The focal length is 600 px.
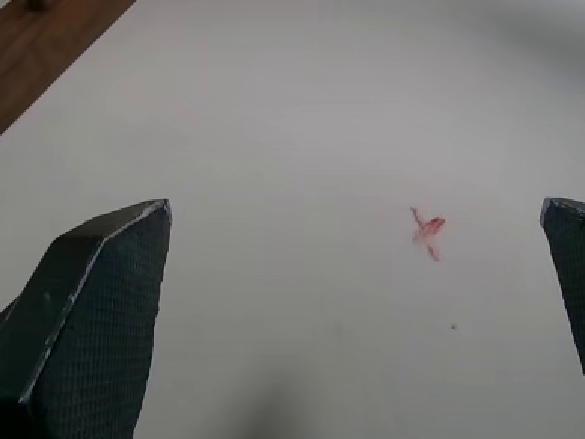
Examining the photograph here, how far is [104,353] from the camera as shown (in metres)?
0.074

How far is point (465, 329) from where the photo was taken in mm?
155

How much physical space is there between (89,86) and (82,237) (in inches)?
5.94

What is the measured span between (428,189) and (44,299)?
0.143 m

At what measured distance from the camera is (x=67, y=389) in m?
0.065

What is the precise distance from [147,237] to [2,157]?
121 millimetres

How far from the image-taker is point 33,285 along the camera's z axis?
6.9cm

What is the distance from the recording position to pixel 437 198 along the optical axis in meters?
0.188

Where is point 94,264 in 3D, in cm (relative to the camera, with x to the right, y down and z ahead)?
(-2.4, 0.5, 7.3)

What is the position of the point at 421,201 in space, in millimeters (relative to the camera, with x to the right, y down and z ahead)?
(41, -6, 187)

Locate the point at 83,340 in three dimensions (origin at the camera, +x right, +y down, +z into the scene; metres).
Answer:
(-0.024, 0.014, 0.069)

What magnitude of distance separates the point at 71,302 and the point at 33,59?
155mm

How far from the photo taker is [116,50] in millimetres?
225

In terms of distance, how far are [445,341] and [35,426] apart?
11.3 cm

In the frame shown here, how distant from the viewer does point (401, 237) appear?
0.582ft

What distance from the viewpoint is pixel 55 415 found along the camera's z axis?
0.205 feet

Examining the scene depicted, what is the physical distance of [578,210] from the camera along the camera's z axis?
9.1 cm
